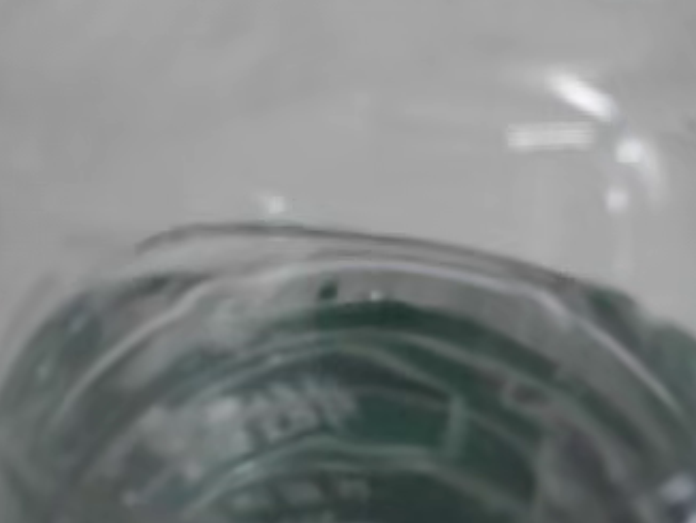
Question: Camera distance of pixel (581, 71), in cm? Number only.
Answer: 37.0

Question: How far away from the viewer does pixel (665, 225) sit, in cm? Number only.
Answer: 29.1

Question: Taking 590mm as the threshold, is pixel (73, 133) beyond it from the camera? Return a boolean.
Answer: False

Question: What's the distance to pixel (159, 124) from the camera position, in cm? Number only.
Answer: 32.8

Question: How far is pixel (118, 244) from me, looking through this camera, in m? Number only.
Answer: 0.273

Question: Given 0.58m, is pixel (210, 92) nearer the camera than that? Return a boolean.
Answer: True

